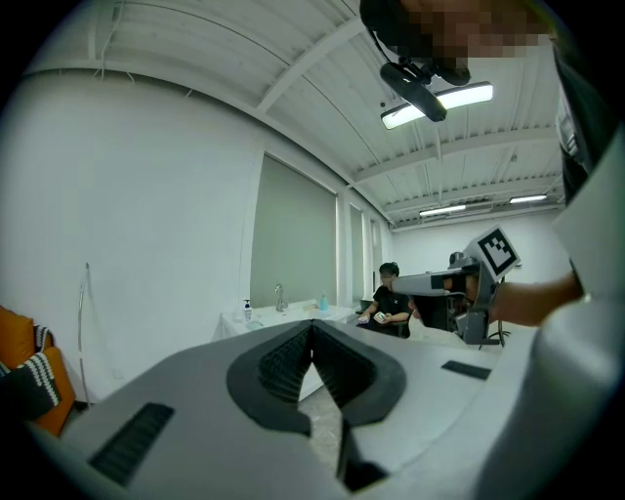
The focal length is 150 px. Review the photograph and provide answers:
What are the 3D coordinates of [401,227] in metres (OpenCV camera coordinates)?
(3.016, -0.750, 4.577)

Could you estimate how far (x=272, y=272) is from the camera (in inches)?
61.81

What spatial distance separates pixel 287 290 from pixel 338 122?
215.0cm

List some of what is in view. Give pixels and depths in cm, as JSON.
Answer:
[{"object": "vanity", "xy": [284, 313], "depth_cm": 123.0}]

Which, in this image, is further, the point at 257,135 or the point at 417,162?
the point at 417,162

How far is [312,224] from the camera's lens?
2.125m

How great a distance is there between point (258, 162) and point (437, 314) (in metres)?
1.683

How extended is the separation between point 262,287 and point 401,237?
486.4 centimetres

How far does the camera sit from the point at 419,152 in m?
1.714

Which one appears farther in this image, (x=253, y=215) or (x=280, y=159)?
(x=280, y=159)

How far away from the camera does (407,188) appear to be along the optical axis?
2842mm

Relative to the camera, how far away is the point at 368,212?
131.55 inches

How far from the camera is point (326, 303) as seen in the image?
1425 millimetres

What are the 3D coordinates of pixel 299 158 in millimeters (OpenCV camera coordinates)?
(-190, -1207, 1784)

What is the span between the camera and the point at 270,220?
1602 millimetres

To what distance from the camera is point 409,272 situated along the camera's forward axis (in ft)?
14.295

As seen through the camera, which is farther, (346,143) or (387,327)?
(346,143)

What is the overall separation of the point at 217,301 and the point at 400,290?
3.889ft
